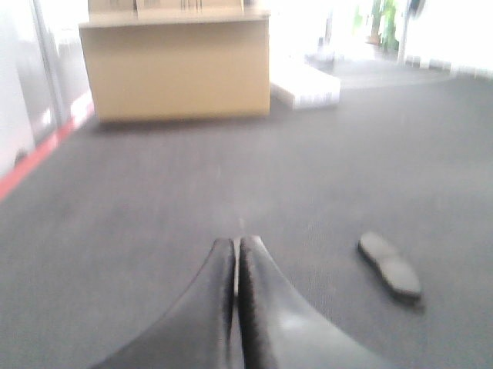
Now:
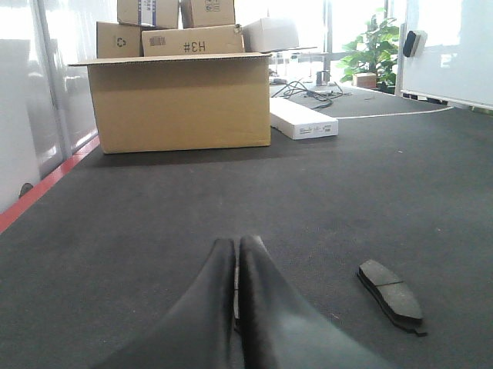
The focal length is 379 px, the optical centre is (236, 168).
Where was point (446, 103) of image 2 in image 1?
[448, 71]
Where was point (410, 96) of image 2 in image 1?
[413, 64]
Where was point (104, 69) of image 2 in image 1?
[97, 34]
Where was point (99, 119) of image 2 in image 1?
[94, 85]
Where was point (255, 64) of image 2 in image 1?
[254, 29]
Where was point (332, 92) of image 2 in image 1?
[333, 59]
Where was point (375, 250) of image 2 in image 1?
[375, 223]
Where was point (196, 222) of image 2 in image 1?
[194, 193]
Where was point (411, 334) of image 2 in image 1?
[410, 307]
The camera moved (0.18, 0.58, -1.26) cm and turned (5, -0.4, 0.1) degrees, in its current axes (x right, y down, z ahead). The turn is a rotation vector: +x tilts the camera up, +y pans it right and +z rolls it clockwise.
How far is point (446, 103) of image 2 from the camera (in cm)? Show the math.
Match in image 1: (448, 71)
Lens distortion: small
Without the rotation = (448, 71) rotated by (-5, 0.4, -0.1) degrees = (447, 105)
Parallax in y = 105 - 103 = 2 px, too small to triangulate
Depth by eye ≈ 154.7 cm
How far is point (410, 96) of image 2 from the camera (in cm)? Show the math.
Match in image 1: (413, 64)
Lens distortion: small
Without the rotation = (413, 64) rotated by (-5, 0.4, -0.1) degrees = (413, 98)
Parallax in x = 413 - 410 = 3 px, too small to triangulate
Depth by eye ≈ 180.2 cm
